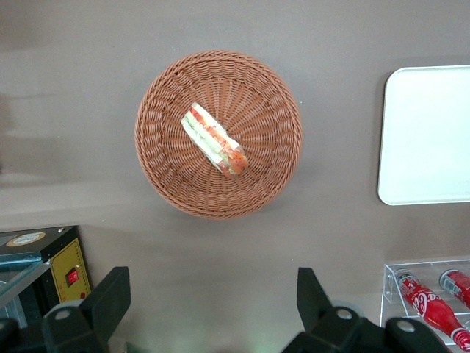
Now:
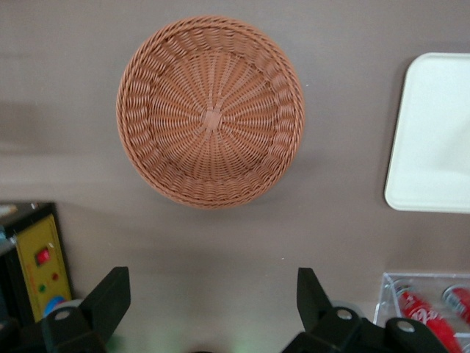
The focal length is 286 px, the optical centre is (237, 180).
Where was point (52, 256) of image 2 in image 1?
[79, 276]
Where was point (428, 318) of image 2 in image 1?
[428, 300]
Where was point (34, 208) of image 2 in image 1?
[60, 232]
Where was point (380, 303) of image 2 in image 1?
[384, 293]
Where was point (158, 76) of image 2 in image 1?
[169, 104]
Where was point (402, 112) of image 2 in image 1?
[386, 119]
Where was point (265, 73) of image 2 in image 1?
[264, 95]
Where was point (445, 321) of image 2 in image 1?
[443, 302]
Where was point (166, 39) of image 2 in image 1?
[176, 73]
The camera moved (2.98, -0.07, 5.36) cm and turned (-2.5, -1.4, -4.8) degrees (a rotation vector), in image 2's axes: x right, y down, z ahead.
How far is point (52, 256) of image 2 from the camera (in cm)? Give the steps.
Match in image 1: (79, 276)
Lens distortion: small
With the camera's turn undone = (79, 276) rotated by (2.5, 1.4, 4.8) degrees = (83, 248)
Shift in x = 83 − 52 = 31 px
Pixels from centre = 83 − 237 = -154 px
Depth = (focal length × move right − pixels from centre × move ahead) / shift = (286 × 2.98 − (-154) × 5.36) / 31 = (852.28 − (-825.44)) / 31 = 1677.72 / 31 = 54.1 cm
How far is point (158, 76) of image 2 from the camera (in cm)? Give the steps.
Match in image 1: (169, 104)
Lens distortion: small
With the camera's turn undone = (169, 104) rotated by (2.5, 1.4, 4.8) degrees = (183, 86)
Shift in x = 183 − 158 = 25 px
Pixels from centre = 183 − 237 = -54 px
Depth = (focal length × move right − pixels from centre × move ahead) / shift = (286 × 2.98 − (-54) × 5.36) / 25 = (852.28 − (-289.44)) / 25 = 1141.72 / 25 = 45.7 cm
